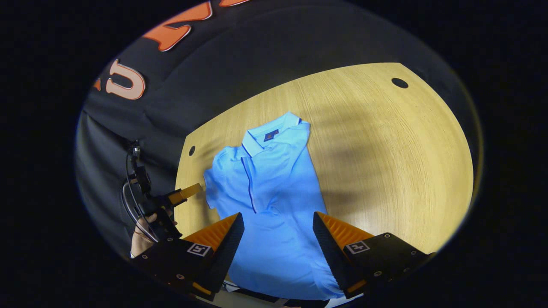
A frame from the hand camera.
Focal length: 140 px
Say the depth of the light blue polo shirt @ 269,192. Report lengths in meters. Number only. 0.276
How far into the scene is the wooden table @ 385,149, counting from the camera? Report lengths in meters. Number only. 0.197
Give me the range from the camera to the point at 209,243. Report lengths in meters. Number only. 0.078
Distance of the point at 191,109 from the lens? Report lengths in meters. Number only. 0.447
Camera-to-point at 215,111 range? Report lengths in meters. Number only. 0.512
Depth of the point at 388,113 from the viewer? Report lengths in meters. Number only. 0.212
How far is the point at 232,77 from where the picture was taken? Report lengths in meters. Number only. 0.359
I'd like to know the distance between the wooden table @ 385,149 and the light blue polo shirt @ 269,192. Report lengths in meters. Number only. 0.253
